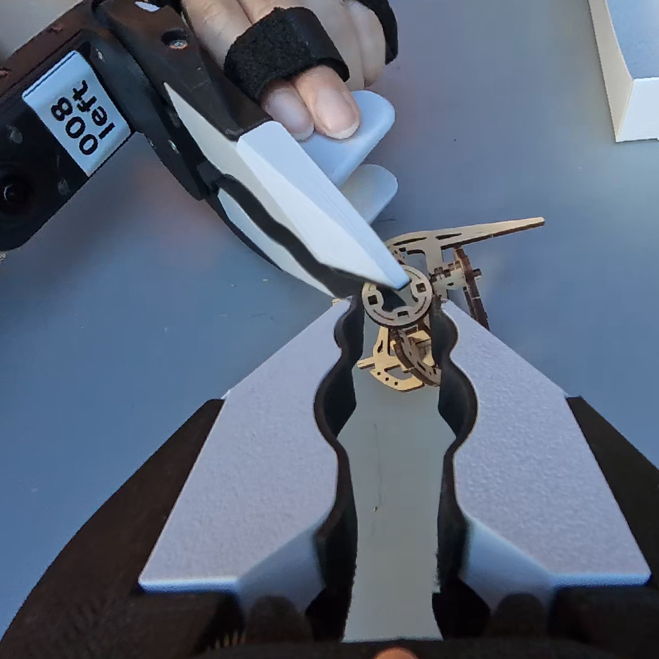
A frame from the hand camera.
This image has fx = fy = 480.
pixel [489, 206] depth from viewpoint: 8.8 inches
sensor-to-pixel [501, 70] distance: 10.5 inches
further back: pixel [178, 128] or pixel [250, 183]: Pixel [178, 128]
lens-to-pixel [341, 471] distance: 3.1 inches
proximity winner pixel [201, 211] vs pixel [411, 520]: Pixel [411, 520]
